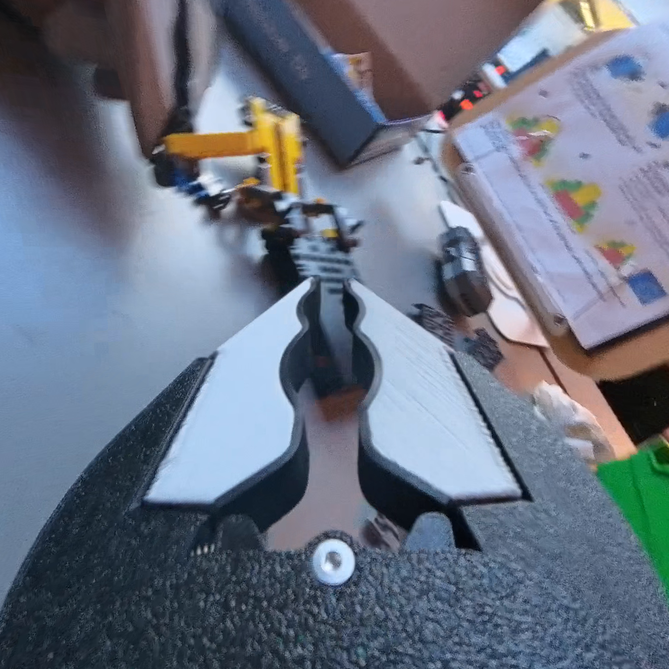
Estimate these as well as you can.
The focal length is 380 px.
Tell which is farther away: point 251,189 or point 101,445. Point 251,189.
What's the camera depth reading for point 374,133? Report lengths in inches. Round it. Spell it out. Fourteen inches.
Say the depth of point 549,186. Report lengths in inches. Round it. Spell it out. Sixteen inches.
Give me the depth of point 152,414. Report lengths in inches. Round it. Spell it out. Three inches.
